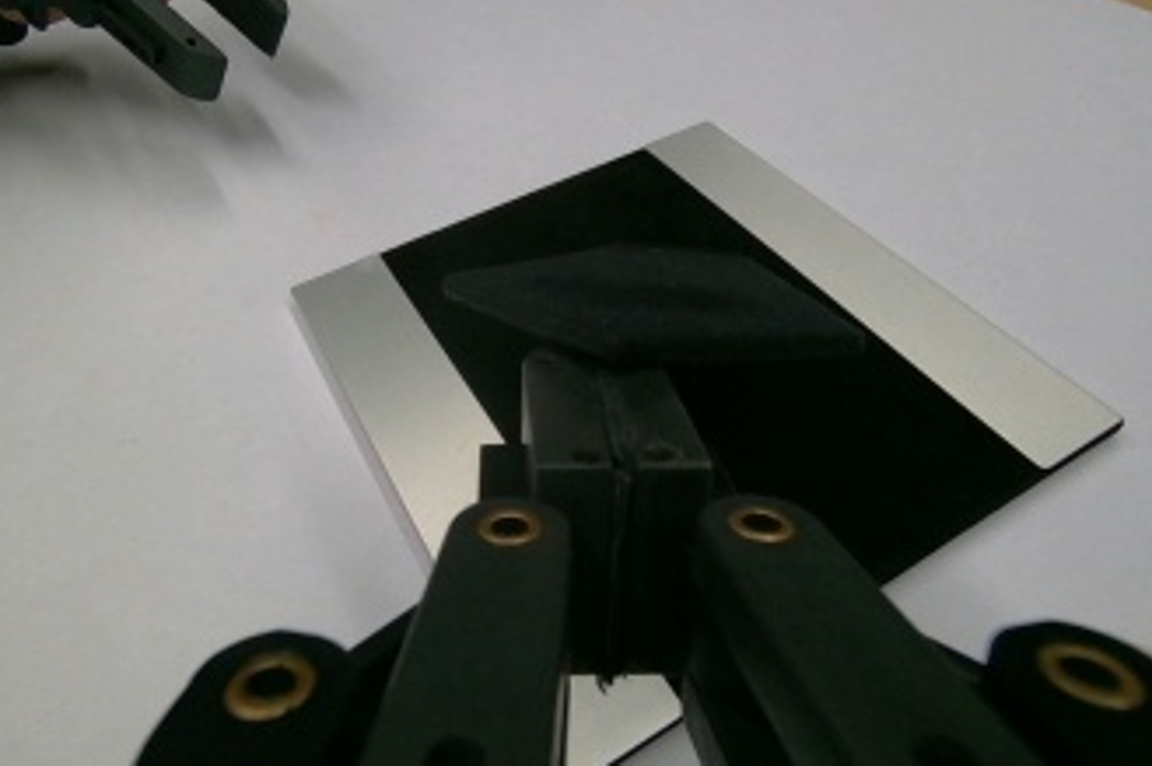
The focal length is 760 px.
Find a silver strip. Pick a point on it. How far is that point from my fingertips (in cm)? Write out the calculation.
Where the fingertips would meet: pixel (581, 390), depth: about 11.2 cm
Silver strip: pixel (1038, 410), depth: about 19.1 cm
Ahead = object depth - fingertip depth = 19.1 - 11.2 = 7.9 cm
Right of the fingertips: about 12.2 cm
Down from the fingertips: about 1.0 cm
Total distance = sqrt(ahead^2 + right^2 + down^2) = sqrt(7.9^2 + 12.2^2 + 1.0^2) = 14.6 cm
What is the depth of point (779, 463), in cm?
18.4
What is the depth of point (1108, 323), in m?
0.210
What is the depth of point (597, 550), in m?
0.078
